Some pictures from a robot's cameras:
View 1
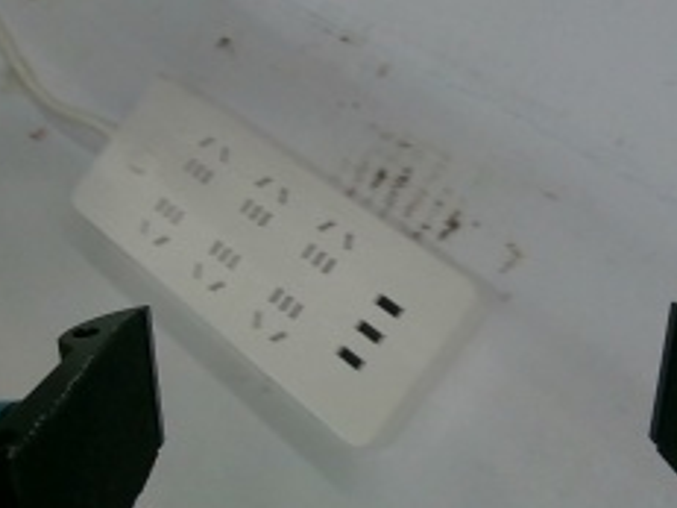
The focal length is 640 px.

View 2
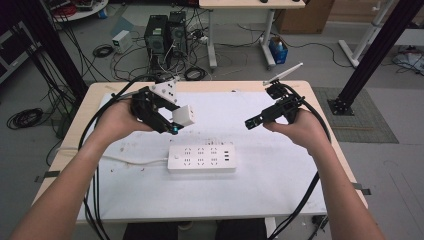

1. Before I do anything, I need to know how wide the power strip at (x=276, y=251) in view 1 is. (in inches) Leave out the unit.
3.4
